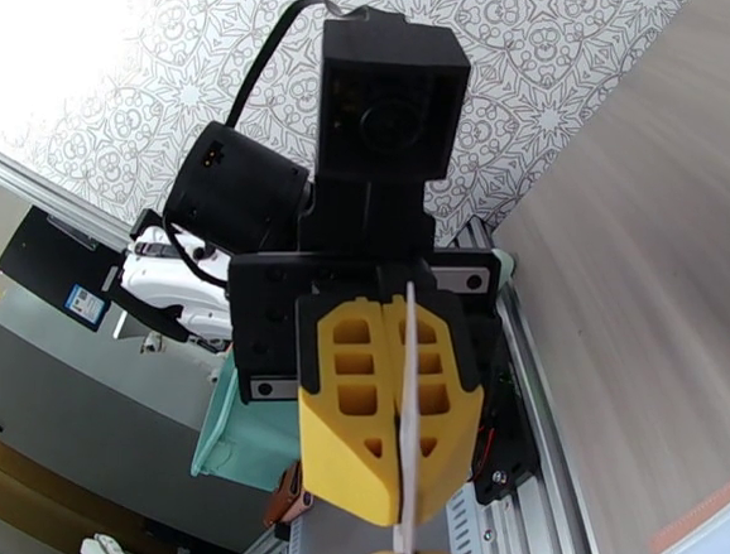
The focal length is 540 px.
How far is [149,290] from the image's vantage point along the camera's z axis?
448 mm

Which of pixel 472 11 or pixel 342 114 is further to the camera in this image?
pixel 472 11

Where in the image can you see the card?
[411,428]

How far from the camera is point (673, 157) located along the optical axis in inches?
15.77

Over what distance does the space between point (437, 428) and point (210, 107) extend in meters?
0.615

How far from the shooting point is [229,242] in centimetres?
24.8

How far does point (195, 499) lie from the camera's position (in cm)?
198.8

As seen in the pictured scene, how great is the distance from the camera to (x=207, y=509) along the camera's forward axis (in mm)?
2027

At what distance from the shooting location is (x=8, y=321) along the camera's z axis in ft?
5.269

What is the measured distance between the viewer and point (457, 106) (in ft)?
0.484

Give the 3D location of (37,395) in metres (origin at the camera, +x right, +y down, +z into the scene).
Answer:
(-1.300, 0.429, 1.723)

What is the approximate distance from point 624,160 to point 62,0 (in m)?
0.729

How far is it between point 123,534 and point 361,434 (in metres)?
2.641

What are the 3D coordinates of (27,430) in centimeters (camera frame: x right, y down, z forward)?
(-148.5, 62.1, 184.5)

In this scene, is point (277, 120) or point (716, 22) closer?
point (716, 22)

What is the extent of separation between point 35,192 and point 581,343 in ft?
2.480

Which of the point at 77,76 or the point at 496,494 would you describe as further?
the point at 77,76

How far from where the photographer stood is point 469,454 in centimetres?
14.2
